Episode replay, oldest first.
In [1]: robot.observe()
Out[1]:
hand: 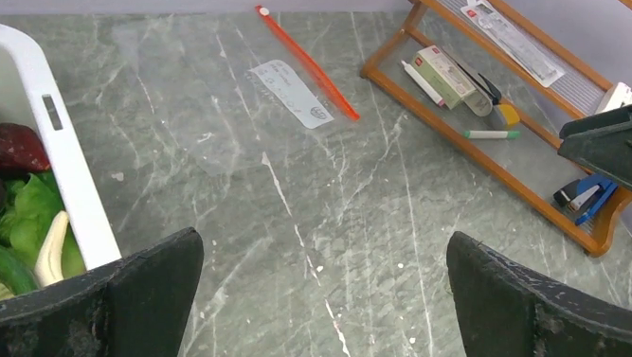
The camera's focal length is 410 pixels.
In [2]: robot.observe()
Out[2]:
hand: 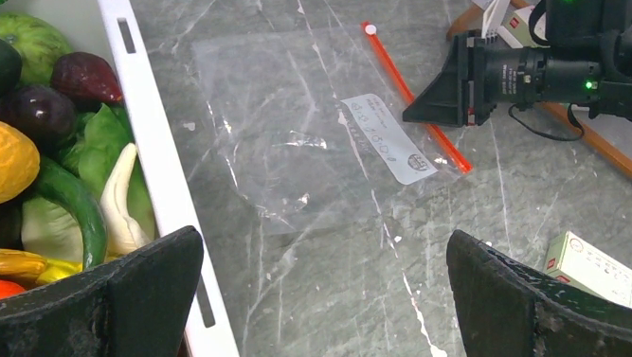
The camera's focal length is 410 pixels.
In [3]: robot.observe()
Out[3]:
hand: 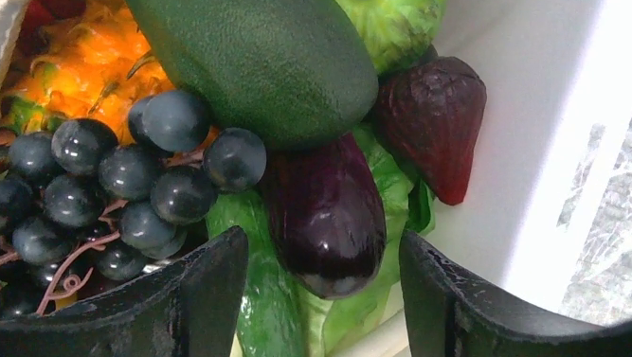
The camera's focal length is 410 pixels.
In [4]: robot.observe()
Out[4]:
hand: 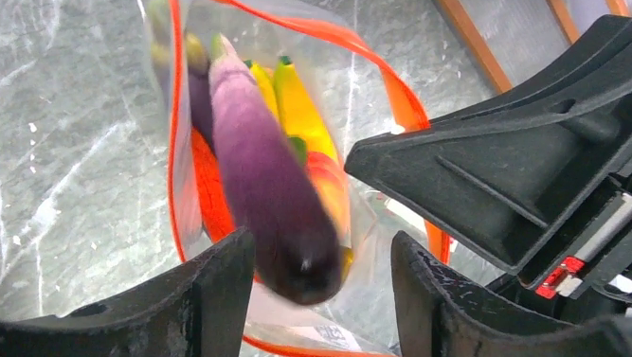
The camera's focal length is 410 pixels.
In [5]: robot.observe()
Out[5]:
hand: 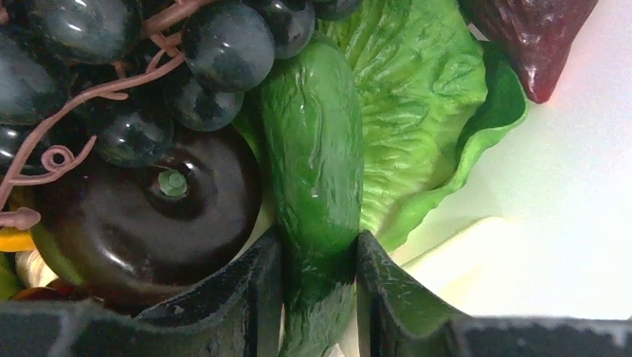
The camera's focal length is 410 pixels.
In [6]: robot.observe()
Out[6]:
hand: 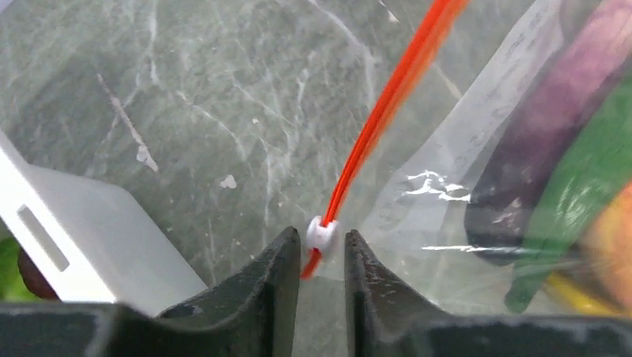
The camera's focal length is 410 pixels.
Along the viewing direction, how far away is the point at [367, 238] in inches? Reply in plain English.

The camera is separated from the point at [367, 238] by 11.9 inches.

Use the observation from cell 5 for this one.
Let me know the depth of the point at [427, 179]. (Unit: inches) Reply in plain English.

Seen from the camera, the point at [427, 179] lies at a depth of 5.7 inches.

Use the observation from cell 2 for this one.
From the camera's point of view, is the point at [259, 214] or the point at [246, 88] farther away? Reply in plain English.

Checking the point at [246, 88] against the point at [259, 214], the farther from the camera turns out to be the point at [246, 88].

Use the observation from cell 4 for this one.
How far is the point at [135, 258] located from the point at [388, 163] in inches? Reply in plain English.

The distance separating the point at [135, 258] and the point at [388, 163] is roughly 10.4 inches.

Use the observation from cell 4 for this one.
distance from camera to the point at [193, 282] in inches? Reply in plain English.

The z-distance from the camera to the point at [193, 282] is 3.7 inches.

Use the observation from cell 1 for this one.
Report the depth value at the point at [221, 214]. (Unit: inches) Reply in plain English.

Relative to the camera, the point at [221, 214] sits at a depth of 19.7 inches.

